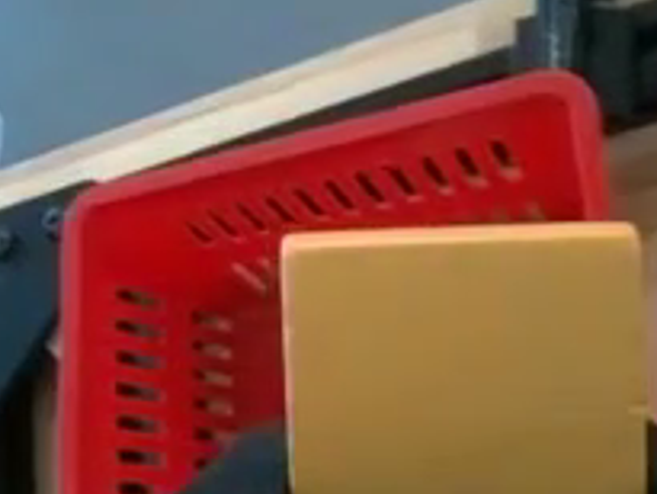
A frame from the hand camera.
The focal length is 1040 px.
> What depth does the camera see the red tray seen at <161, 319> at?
23.7 centimetres, roughly.
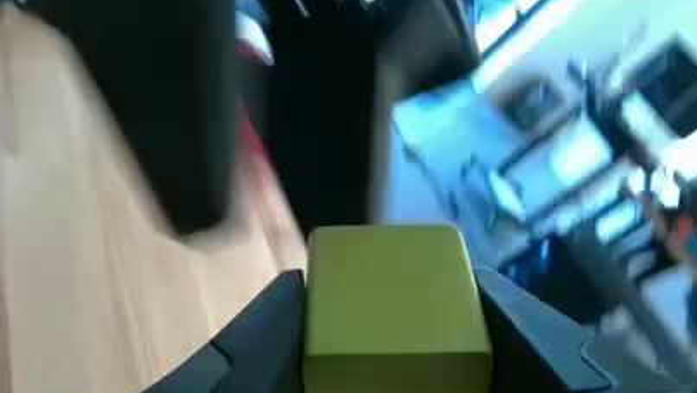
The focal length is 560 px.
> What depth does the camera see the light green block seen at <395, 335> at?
8.5 centimetres, roughly.
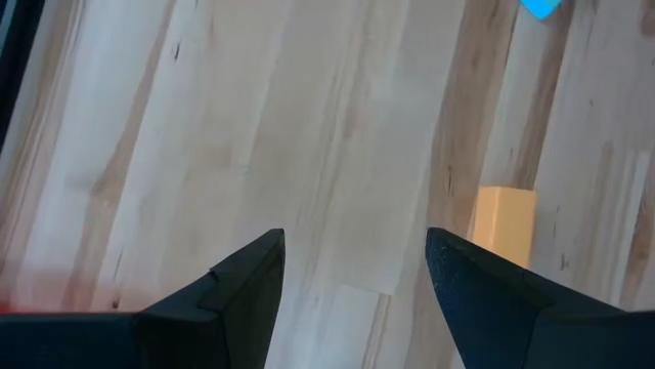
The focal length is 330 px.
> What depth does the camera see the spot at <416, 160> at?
25.7 centimetres, roughly.
